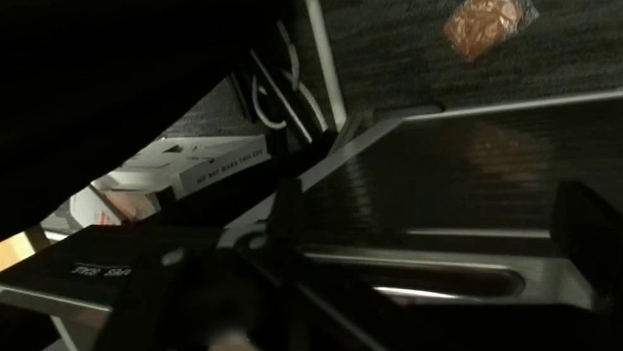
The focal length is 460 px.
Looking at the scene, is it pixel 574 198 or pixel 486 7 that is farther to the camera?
pixel 486 7

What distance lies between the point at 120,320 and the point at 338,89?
1215 mm

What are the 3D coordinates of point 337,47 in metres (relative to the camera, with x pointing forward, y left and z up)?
(1.223, -0.070, 0.338)

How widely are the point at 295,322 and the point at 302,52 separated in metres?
1.238

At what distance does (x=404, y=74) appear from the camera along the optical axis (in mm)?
1152

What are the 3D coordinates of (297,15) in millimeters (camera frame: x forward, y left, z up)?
(1245, 35, 428)

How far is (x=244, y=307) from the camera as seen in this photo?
117 millimetres

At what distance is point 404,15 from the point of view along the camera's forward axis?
43.25 inches

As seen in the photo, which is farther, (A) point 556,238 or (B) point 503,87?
(B) point 503,87

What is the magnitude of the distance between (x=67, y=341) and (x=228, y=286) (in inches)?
13.56

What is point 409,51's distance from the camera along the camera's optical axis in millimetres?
1123

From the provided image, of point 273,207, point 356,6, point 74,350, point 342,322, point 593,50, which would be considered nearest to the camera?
point 342,322

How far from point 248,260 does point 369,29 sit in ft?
3.712

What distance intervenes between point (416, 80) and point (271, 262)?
1.101 metres

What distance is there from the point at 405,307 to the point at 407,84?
1.128 metres

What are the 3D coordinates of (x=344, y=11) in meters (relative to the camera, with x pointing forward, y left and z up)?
(1.179, -0.084, 0.418)

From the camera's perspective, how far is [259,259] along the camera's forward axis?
0.107 meters

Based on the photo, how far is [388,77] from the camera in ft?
3.865

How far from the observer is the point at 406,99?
1.174 m

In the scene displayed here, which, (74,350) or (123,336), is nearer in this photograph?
(123,336)

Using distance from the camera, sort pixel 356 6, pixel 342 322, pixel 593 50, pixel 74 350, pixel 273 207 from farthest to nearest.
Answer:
1. pixel 356 6
2. pixel 593 50
3. pixel 74 350
4. pixel 273 207
5. pixel 342 322

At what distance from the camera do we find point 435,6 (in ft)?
3.455

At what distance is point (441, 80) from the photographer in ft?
3.632
